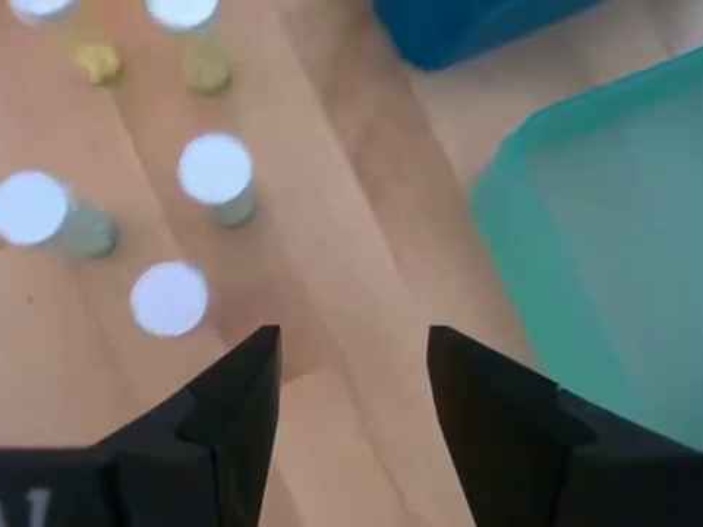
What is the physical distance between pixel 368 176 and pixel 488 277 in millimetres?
78

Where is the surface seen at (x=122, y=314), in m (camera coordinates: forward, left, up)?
(0.216, 0.108, -0.024)

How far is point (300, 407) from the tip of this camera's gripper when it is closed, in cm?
12.7

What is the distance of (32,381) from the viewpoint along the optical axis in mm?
207

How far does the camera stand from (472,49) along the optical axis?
23.4cm

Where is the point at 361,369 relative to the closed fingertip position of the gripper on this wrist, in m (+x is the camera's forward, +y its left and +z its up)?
(0.120, -0.002, -0.032)

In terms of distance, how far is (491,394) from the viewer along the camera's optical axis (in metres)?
0.08

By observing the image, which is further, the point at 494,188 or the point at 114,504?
the point at 494,188

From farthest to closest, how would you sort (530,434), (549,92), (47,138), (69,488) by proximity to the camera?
(549,92)
(47,138)
(530,434)
(69,488)

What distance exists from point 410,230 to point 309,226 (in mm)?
50

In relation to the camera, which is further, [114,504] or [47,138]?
[47,138]

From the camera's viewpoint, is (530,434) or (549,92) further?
(549,92)

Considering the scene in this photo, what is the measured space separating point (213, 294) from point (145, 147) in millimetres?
80

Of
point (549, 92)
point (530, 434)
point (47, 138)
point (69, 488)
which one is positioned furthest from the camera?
point (549, 92)

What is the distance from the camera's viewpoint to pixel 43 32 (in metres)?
0.22

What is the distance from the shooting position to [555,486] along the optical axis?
6.3 centimetres

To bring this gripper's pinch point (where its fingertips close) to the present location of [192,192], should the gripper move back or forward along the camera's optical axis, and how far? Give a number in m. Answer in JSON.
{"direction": "forward", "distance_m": 0.057}

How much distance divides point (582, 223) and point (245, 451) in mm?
235

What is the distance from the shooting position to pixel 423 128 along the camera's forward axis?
0.811ft

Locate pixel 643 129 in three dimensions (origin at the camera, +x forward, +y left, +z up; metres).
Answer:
(0.266, -0.155, 0.072)

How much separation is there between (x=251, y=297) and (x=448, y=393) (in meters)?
0.15

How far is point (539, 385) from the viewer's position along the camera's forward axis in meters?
0.08

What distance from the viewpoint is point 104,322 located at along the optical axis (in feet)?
0.70

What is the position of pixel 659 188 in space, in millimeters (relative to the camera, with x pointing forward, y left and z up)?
(264, -162, 40)

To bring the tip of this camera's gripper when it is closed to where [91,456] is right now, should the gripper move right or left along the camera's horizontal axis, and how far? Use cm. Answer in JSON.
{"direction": "left", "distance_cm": 2.1}

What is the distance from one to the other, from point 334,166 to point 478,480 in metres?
0.18

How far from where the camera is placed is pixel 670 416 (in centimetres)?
25.2
